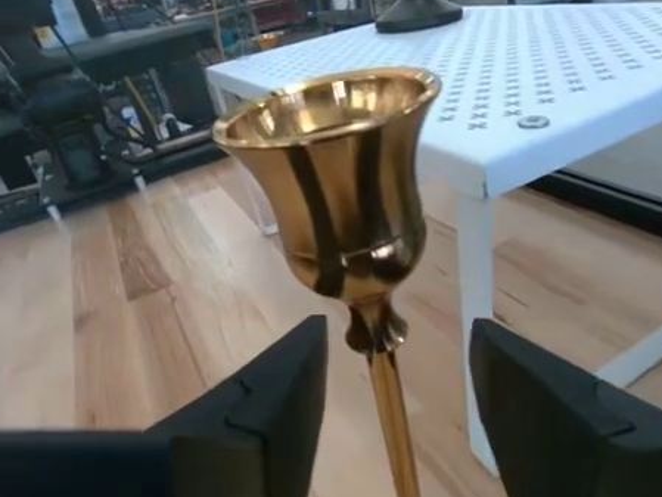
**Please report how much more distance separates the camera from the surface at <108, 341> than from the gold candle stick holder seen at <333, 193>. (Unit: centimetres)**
29.7cm

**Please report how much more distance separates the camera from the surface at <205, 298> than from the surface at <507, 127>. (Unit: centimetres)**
23.8cm

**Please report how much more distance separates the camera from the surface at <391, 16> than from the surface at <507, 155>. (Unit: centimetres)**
23.1cm

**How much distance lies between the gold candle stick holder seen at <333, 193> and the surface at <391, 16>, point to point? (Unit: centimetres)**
34.8cm

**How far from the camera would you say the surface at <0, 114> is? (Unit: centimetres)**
90.0cm

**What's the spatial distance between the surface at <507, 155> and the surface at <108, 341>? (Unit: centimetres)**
32.7cm

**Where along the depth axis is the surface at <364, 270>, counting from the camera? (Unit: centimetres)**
7.4cm

